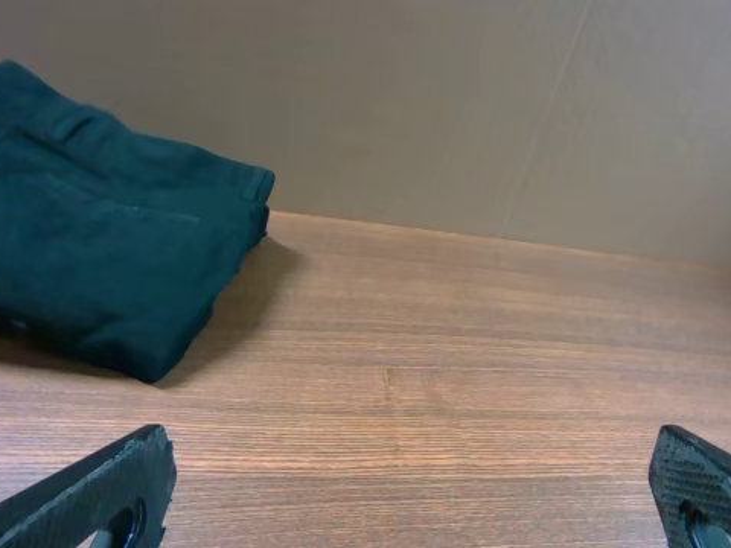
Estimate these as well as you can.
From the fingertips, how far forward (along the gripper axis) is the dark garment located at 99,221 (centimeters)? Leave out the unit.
26.1
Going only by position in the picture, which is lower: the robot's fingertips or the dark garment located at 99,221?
the robot's fingertips
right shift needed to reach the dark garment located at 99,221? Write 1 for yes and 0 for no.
0
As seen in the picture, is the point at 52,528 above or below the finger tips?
below
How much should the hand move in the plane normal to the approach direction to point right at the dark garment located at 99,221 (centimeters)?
22.7 to the left, 4.8 down
